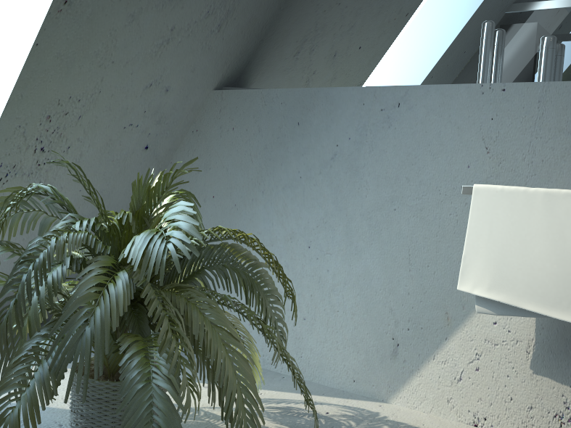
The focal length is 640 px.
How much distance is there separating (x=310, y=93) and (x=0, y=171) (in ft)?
4.14

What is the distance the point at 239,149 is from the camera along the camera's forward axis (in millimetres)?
2894

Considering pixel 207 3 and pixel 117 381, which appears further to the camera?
pixel 207 3

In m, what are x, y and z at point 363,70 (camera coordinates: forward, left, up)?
(2.67, -0.32, 0.59)

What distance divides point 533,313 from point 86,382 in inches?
53.6

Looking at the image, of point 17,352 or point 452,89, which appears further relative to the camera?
point 452,89

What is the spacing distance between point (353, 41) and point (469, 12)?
49cm

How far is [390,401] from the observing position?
2.49 meters

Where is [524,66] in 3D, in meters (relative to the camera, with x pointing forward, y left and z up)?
(2.30, -0.85, 0.53)

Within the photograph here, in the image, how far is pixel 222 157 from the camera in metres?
2.95

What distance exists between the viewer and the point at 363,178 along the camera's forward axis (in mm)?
2542

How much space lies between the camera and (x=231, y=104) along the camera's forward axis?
2920mm

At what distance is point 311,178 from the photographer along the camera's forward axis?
268 cm

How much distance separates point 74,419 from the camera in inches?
71.4

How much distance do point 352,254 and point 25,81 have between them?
137 cm

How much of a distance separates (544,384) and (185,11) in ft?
6.25

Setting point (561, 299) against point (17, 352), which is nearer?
point (17, 352)

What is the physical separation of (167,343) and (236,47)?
69.5 inches

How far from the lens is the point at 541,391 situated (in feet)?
7.10

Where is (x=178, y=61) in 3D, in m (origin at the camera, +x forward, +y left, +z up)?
(2.71, 0.45, 0.64)

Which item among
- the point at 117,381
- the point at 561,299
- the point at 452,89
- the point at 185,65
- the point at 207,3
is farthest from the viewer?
the point at 185,65

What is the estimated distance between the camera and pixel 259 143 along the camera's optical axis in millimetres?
2831

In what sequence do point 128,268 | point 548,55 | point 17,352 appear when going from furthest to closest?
point 548,55 > point 128,268 > point 17,352
